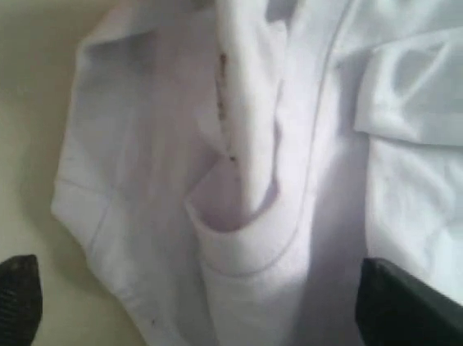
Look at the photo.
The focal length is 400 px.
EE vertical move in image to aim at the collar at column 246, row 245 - Up.
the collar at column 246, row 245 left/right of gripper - Right.
